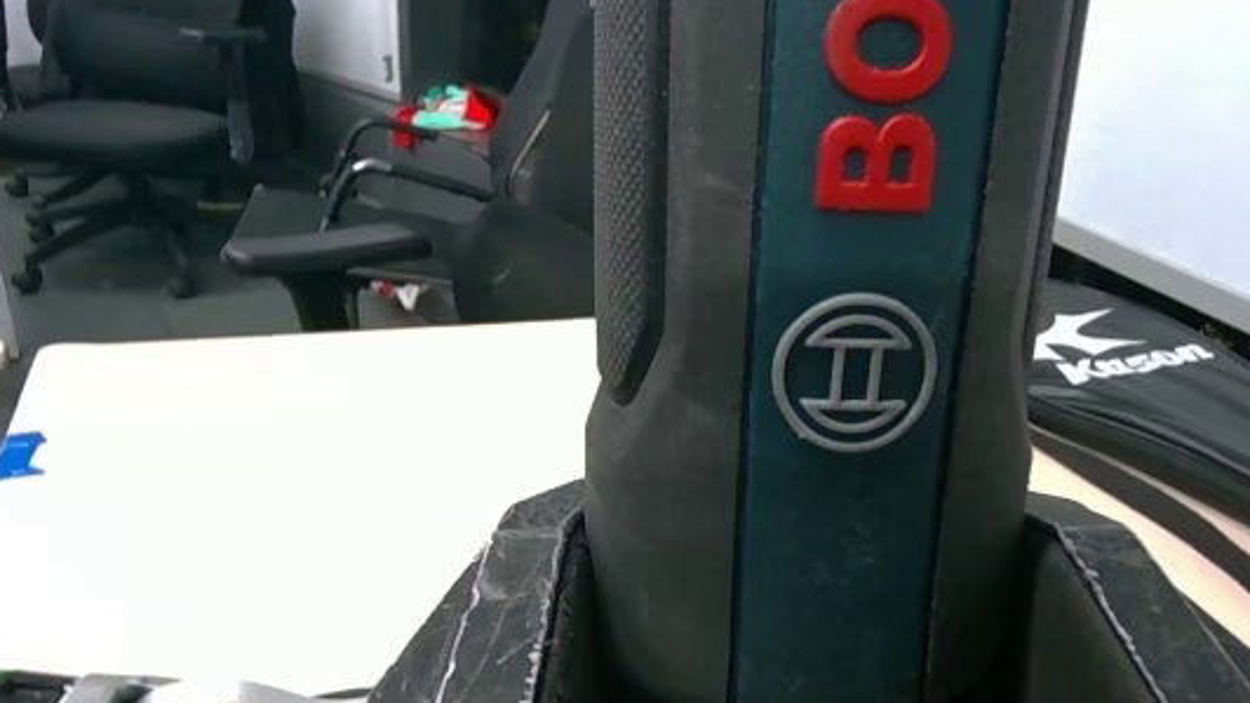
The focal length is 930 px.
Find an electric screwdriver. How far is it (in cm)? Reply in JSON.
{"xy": [835, 34], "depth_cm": 5.9}
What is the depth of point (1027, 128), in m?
0.063
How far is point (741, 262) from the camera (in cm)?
6.3
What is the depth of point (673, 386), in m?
0.067
